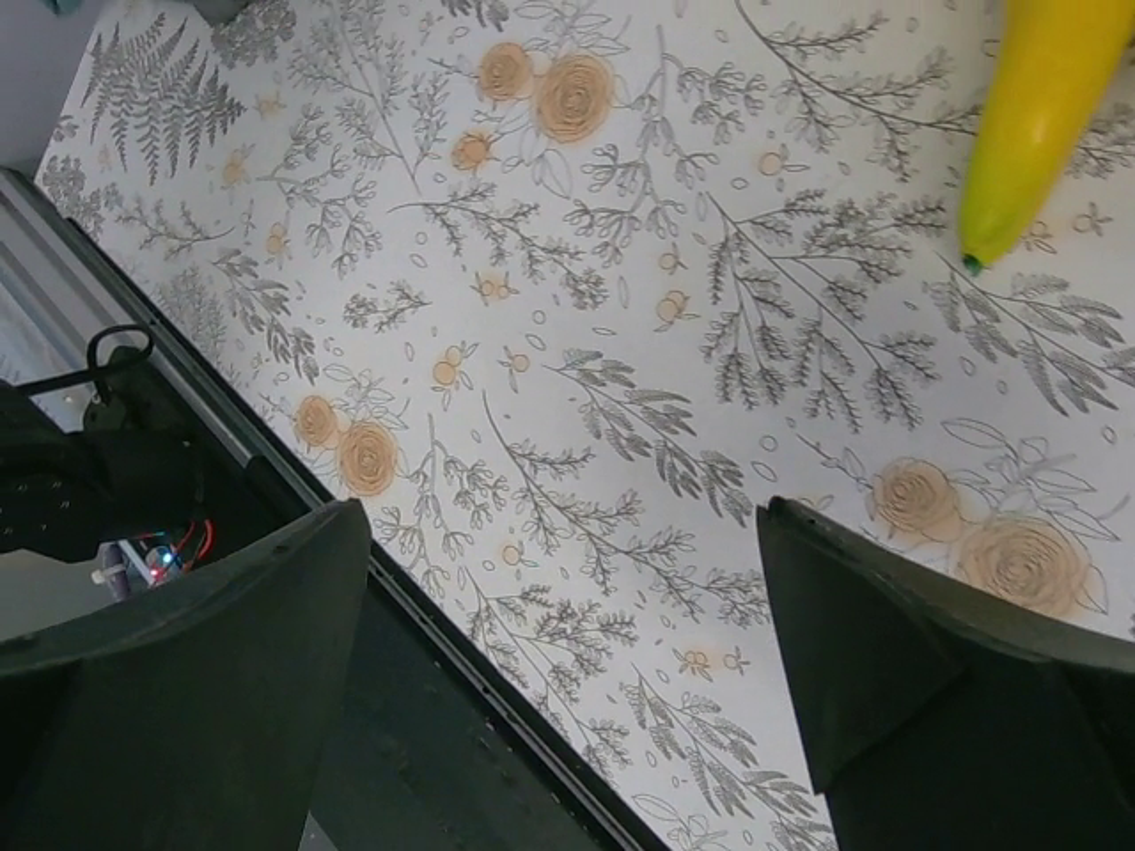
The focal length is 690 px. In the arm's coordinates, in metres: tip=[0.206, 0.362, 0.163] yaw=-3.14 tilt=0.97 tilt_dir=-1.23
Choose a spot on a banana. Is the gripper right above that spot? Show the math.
Banana: pixel (1038, 107)
Spot straight below the gripper: (722, 481)
Gap right in the image ≈ 0.099 m
Gap up in the image ≈ 0.104 m
Image right, in the arm's axes = (cos(yaw), sin(yaw)) = (cos(-3.14), sin(-3.14)) = (-1.000, -0.002)
Image up, in the arm's axes = (-sin(yaw), cos(yaw)) = (0.002, -1.000)
Move = gap right * image right + gap up * image up = 0.099 * (-1.000, -0.002) + 0.104 * (0.002, -1.000) = (-0.099, -0.104) m
Target = tip + move = (0.206, 0.362) + (-0.099, -0.104) = (0.107, 0.258) m
Distance to move = sqrt((-0.099)^2 + (-0.104)^2) = 0.144 m
Lined up (within 0.02 m)? 0.144 >= 0.02, so no
